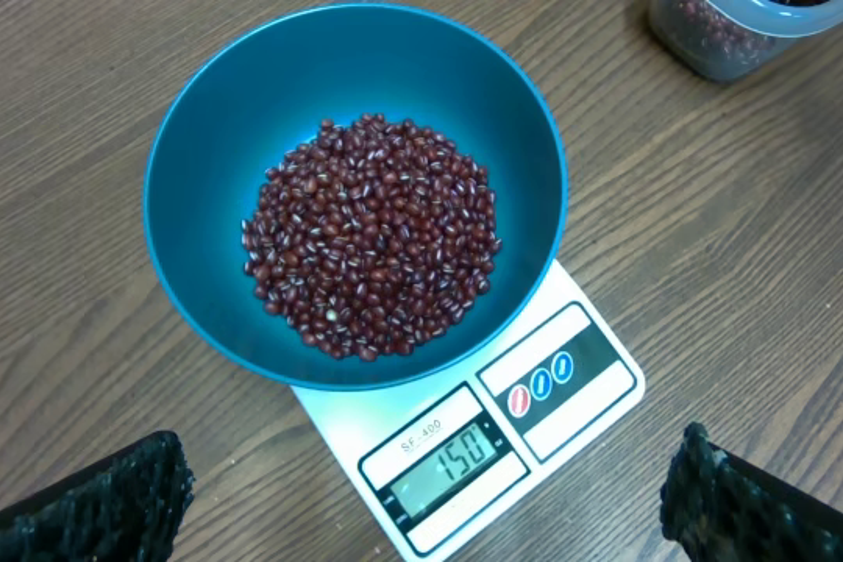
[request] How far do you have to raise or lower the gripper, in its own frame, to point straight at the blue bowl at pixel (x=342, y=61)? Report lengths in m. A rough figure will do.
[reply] 0.06 metres up
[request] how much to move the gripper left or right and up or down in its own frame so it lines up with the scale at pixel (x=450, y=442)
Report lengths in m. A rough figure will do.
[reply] 0.01 metres to the right and 0.11 metres down
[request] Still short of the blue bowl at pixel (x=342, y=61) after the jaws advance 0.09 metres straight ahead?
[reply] Yes
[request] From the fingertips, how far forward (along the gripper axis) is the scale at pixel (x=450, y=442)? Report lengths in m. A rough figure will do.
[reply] 0.12 metres
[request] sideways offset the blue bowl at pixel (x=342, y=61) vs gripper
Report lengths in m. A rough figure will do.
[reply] 0.04 metres to the left
